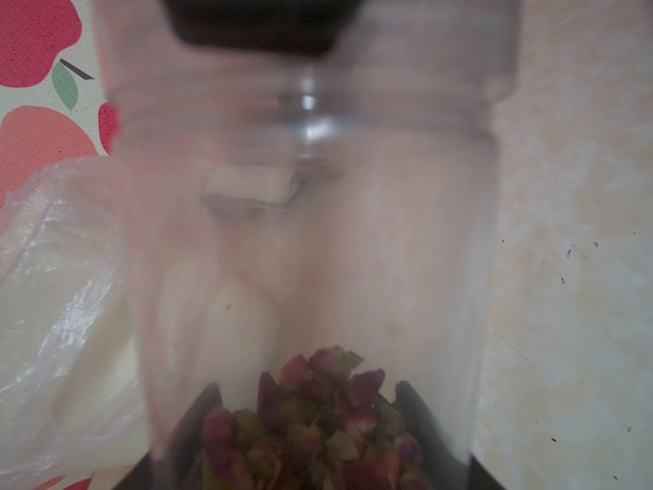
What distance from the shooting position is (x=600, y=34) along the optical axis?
312 millimetres

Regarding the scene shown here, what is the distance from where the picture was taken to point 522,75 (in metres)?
0.340

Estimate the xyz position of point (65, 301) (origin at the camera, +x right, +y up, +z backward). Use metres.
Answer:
(-0.151, -0.031, -0.149)

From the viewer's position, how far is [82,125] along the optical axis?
445 mm

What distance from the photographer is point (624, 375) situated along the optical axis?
20.1 cm

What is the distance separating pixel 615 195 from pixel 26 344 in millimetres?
426

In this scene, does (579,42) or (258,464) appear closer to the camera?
(258,464)

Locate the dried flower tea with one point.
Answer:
(316, 415)

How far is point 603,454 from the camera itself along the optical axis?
191 mm

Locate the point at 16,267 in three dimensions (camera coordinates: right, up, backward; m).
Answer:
(-0.172, -0.012, -0.141)

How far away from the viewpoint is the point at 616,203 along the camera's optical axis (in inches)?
9.57

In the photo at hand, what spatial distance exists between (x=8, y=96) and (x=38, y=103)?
3.3cm

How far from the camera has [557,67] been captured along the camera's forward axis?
321 millimetres

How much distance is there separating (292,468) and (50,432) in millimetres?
168

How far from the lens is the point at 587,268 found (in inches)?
9.23

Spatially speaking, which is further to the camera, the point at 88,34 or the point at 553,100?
the point at 88,34

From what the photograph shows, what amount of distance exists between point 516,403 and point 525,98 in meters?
0.300
